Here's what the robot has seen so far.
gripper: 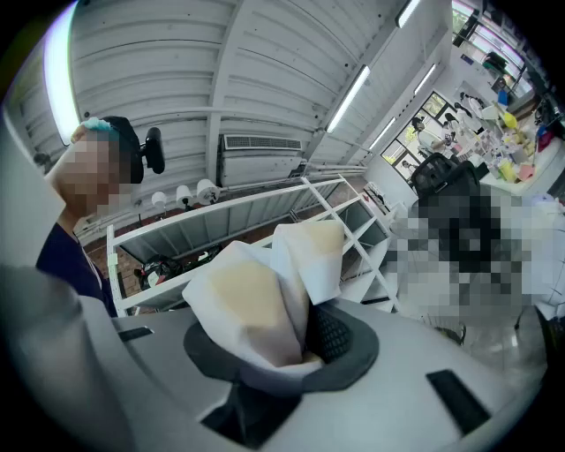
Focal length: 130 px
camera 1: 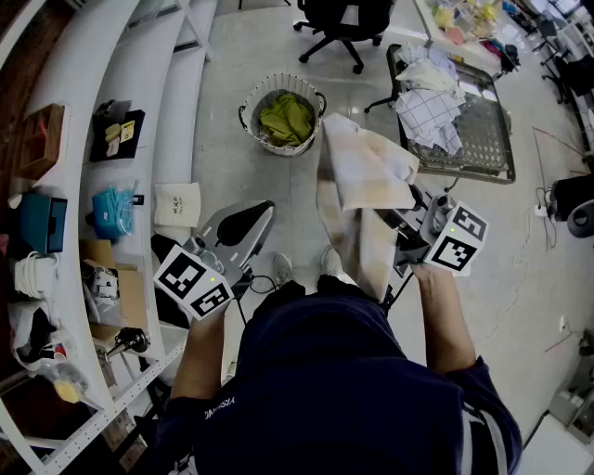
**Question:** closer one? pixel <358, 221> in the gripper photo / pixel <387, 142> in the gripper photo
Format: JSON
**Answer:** {"result": "pixel <358, 221> in the gripper photo"}

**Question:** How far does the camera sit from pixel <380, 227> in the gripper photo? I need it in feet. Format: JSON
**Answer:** {"result_ft": 6.2}

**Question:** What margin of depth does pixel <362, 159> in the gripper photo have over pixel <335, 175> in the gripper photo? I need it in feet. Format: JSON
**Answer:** {"result_ft": 3.5}

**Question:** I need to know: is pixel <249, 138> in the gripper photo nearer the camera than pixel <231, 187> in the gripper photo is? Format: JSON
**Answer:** {"result": true}

